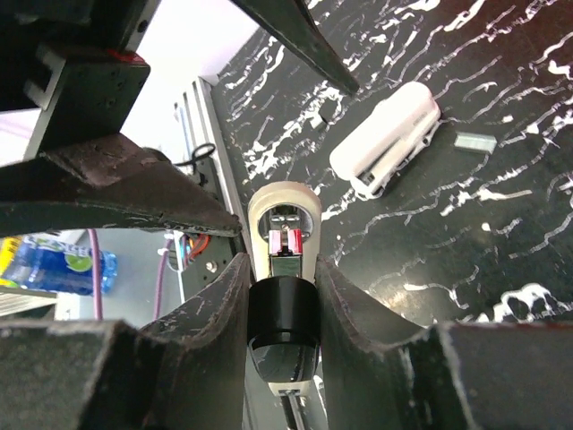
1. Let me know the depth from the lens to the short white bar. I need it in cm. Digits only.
30.1
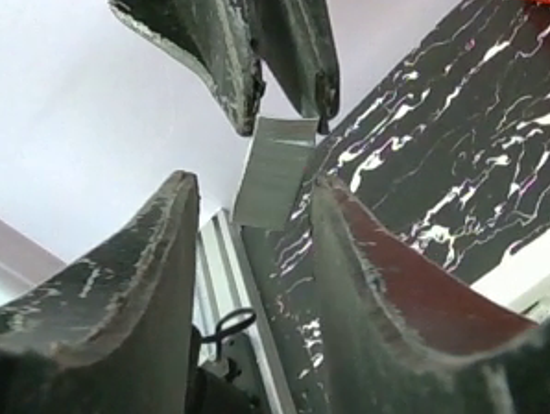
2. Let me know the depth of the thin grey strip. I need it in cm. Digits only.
13.7
